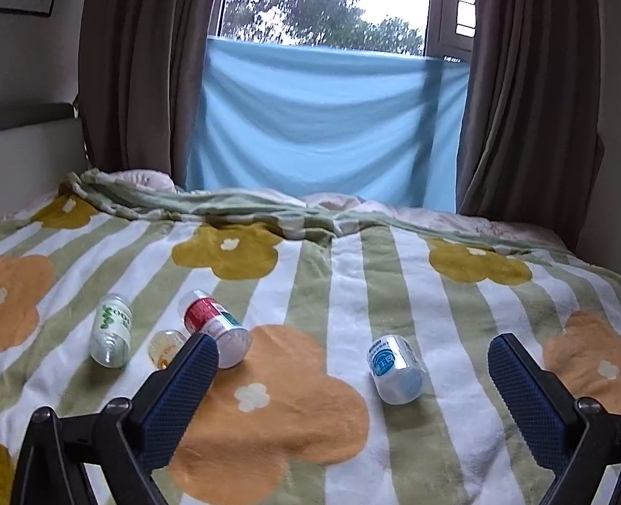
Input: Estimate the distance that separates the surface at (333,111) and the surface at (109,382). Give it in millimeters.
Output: 1103 millimeters
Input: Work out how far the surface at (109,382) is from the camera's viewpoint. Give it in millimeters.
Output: 341 millimeters
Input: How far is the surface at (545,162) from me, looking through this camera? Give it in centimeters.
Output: 92.6 centimeters
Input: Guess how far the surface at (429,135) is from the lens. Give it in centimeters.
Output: 112.6 centimeters
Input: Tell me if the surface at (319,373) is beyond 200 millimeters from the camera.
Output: Yes
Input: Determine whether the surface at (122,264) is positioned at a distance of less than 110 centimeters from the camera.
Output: Yes
